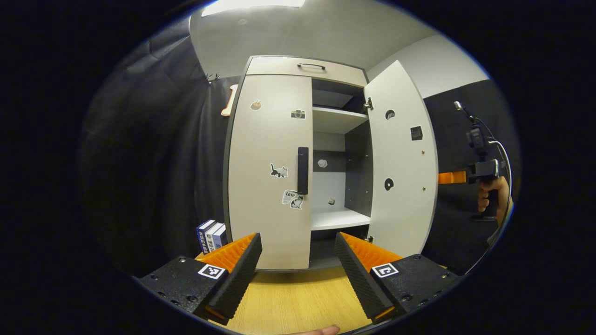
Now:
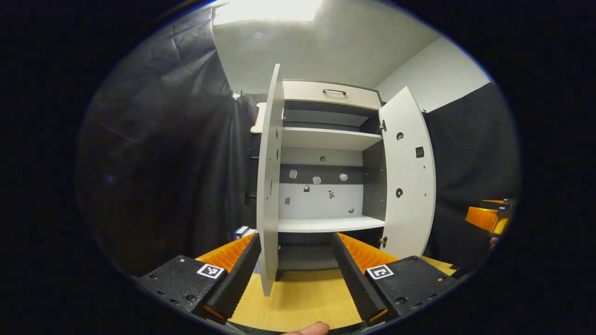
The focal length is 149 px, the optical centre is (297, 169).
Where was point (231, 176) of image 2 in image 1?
[201, 165]
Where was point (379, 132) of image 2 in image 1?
[364, 111]
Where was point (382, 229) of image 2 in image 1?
[367, 227]
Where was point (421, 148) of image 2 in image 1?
[418, 128]
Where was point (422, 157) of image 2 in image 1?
[419, 140]
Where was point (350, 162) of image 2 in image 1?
[330, 147]
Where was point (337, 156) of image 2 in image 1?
[316, 139]
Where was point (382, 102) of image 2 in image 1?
[368, 79]
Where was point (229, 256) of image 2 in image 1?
on the gripper
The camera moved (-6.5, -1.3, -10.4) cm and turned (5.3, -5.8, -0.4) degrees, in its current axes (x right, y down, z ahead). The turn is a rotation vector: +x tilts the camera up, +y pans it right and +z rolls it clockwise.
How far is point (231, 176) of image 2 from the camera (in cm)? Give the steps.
In image 1: (201, 165)
Lens distortion: too large to triangulate
Depth by eye ≈ 95.8 cm
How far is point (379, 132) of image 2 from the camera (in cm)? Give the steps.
In image 1: (364, 111)
Lens distortion: too large to triangulate
Depth by eye ≈ 62.0 cm
